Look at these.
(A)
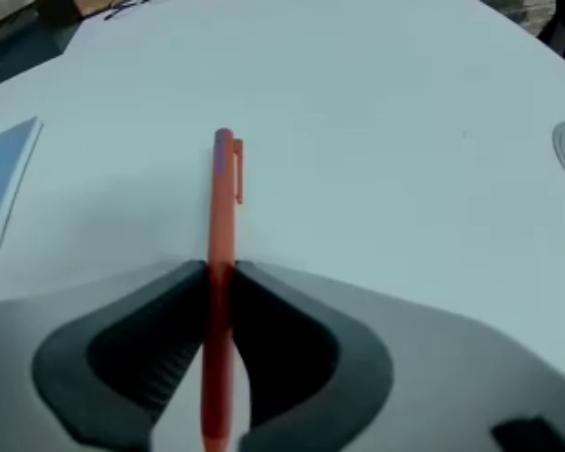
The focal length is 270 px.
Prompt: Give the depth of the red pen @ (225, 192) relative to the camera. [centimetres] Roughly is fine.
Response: 13 centimetres

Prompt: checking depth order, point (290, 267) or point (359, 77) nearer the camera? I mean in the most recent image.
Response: point (290, 267)

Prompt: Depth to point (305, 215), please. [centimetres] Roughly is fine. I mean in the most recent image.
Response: 16 centimetres

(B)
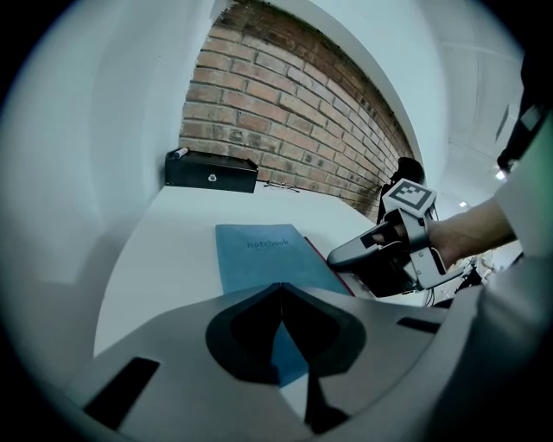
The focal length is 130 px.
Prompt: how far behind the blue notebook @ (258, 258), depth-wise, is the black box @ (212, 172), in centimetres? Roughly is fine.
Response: 13 centimetres

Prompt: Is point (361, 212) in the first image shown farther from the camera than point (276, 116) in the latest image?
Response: no

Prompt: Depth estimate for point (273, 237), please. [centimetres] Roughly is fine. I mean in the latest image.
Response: 22 centimetres

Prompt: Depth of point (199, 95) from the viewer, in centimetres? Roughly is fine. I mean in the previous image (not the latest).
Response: 20 centimetres

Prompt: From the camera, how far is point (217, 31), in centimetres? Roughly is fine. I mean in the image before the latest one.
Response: 24 centimetres

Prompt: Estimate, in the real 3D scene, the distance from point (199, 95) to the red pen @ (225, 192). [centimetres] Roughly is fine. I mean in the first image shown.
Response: 12 centimetres

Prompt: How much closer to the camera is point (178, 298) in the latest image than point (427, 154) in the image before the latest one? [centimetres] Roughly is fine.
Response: 6 centimetres

